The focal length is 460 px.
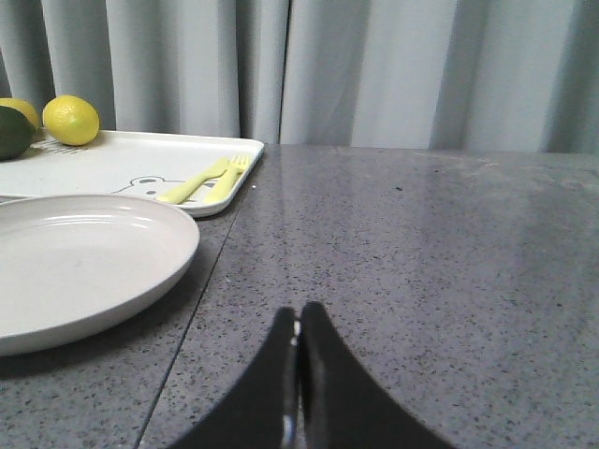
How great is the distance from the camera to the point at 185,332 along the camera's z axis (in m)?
0.27

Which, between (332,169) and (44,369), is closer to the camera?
(44,369)

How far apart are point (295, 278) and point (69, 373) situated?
0.500 feet

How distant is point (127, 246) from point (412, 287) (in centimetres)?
21.9

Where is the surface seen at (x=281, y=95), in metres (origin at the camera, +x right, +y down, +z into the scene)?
(-0.023, -0.178, 0.697)

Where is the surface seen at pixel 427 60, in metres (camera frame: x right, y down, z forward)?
(0.187, -0.220, 0.664)

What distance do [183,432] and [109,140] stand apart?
1.799 feet

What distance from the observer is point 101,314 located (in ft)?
0.78

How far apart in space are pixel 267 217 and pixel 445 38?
40.0 centimetres

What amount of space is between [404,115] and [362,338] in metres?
0.50

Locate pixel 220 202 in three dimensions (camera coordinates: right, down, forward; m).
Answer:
(-0.071, -0.010, 0.426)

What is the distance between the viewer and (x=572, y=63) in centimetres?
66.7

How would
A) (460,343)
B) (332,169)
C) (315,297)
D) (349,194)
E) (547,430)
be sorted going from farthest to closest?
(332,169) → (349,194) → (315,297) → (460,343) → (547,430)

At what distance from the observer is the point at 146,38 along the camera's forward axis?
683 mm

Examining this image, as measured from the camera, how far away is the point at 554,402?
0.23 m

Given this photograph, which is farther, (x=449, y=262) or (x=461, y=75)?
(x=461, y=75)

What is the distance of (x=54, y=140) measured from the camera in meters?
0.66

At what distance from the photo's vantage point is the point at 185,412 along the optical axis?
0.21 m

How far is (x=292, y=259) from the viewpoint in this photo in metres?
0.36

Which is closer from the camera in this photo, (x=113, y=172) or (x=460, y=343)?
(x=460, y=343)

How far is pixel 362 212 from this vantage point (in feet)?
1.49

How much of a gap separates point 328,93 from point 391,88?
0.312ft

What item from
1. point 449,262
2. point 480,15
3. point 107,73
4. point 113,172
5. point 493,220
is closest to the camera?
point 449,262
